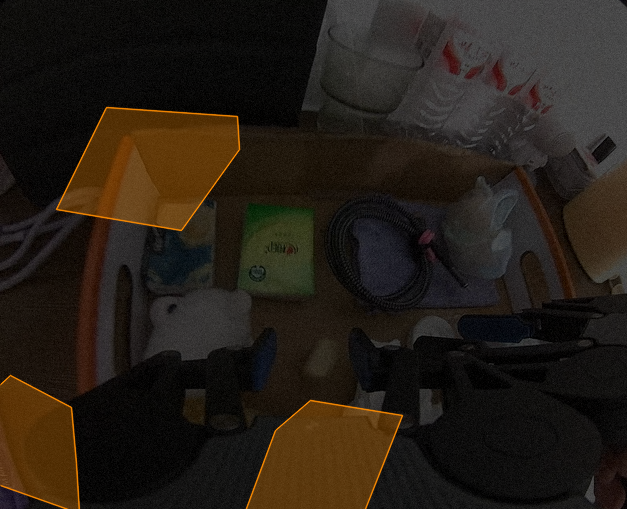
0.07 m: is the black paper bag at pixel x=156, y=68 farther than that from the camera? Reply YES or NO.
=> YES
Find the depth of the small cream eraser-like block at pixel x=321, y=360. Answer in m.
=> 0.172
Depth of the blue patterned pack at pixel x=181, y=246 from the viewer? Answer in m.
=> 0.180
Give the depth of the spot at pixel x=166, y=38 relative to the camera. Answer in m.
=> 0.113
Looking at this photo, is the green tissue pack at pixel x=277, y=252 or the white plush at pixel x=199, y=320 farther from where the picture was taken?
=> green tissue pack
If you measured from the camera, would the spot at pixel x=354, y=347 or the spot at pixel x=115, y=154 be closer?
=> spot at pixel x=354, y=347
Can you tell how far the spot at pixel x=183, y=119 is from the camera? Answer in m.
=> 0.166
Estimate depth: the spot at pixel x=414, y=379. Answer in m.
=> 0.078
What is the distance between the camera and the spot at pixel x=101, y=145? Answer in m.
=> 0.163
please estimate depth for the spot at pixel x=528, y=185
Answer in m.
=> 0.215
